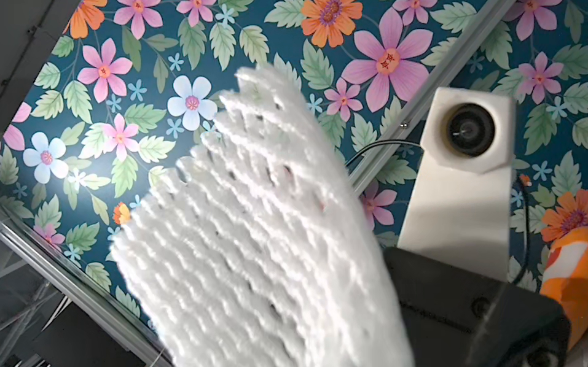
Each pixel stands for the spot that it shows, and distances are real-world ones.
The point at (288, 15) and the point at (539, 24) sit about 38 cm from each other.
The scene depth at the point at (418, 94) is 62 cm.
The range from the camera to the point at (543, 175) is 65 cm.
The point at (461, 64) has a depth from the camera of 60 cm.
The distance between the lens and the point at (539, 24) is 61 cm.
From the lens, the point at (288, 15) is about 64 cm away.
The point at (5, 236) sits 78 cm from the camera.
Between the point at (126, 74) and the point at (543, 175), the distance is 70 cm.
